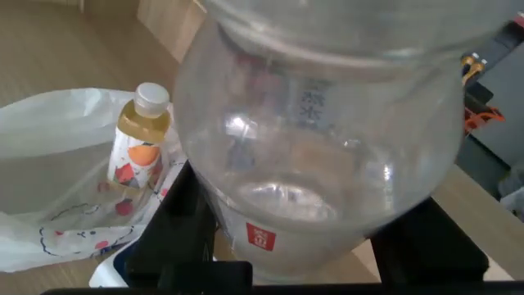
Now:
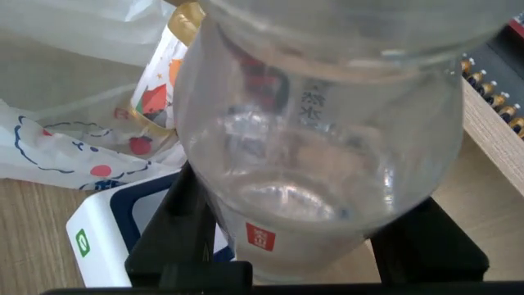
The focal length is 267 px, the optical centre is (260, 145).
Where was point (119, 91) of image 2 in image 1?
[96, 169]
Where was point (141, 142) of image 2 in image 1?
[124, 205]
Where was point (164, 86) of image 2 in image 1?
[128, 164]
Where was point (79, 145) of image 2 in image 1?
[82, 234]
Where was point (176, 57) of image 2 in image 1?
[131, 146]
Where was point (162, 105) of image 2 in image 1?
[132, 175]
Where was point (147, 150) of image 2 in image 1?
[130, 209]
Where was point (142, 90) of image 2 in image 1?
[114, 168]
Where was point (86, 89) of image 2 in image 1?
[71, 178]
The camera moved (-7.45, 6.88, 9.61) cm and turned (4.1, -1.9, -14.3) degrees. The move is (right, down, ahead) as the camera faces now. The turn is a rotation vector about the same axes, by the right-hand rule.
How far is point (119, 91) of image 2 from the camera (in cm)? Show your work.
Same point in image 1: (96, 169)
Lens distortion: small
Corrected for the turn = (96, 169) rotated by (-4.1, 1.9, 14.3) degrees = (104, 148)
Shift in y = 148 - 91 = 57 px
Pixels from centre = 148 - 145 = 3 px
Depth = (focal length · move down - pixels from centre · move ahead) / shift = (267 · 6.88 - 3 · 9.61) / 57 = (1836.96 - 28.83) / 57 = 1808.13 / 57 = 31.7 cm
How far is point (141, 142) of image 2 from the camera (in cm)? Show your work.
Same point in image 1: (124, 205)
Lens distortion: small
Corrected for the turn = (124, 205) rotated by (-4.1, 1.9, 14.3) degrees = (120, 189)
Shift in y = 189 - 142 = 47 px
Pixels from centre = 189 - 145 = 44 px
Depth = (focal length · move down - pixels from centre · move ahead) / shift = (267 · 6.88 - 44 · 9.61) / 47 = (1836.96 - 422.84) / 47 = 1414.12 / 47 = 30.1 cm
